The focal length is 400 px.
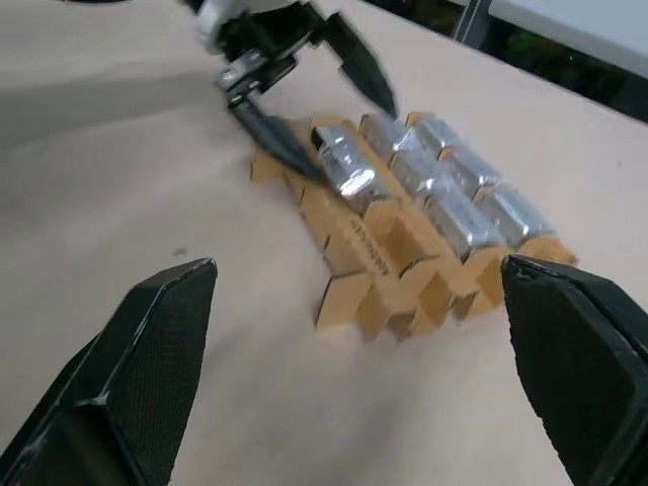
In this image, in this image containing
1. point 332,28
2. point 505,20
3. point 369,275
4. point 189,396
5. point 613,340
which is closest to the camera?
point 613,340

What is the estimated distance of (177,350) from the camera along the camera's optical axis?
7.6 centimetres

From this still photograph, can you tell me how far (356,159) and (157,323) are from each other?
0.693 ft

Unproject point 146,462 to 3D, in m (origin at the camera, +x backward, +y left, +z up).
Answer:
(-0.063, 0.028, -0.036)

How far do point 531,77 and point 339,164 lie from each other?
0.535 metres

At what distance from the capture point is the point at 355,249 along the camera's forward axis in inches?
8.90

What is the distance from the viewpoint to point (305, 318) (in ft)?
0.755

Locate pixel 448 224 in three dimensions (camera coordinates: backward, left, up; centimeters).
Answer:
(-24.7, -7.9, 1.0)

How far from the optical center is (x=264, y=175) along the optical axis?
304mm

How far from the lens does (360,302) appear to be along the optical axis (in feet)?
0.724

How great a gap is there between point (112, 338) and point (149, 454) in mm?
20

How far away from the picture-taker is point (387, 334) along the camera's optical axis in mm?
233

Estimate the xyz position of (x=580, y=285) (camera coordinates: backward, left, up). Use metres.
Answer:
(-0.073, -0.048, -0.008)

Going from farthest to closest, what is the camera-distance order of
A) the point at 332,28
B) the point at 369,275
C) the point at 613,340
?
1. the point at 332,28
2. the point at 369,275
3. the point at 613,340

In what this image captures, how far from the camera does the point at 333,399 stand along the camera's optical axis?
0.197m

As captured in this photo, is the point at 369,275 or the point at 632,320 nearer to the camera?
the point at 632,320

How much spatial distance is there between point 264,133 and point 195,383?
0.612 ft

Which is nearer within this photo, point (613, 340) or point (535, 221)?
point (613, 340)

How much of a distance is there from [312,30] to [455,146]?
138mm

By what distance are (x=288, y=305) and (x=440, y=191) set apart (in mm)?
121

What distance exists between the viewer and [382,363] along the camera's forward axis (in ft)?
0.715

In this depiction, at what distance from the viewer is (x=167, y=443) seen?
0.071 m

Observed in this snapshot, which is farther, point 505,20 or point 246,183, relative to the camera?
point 505,20
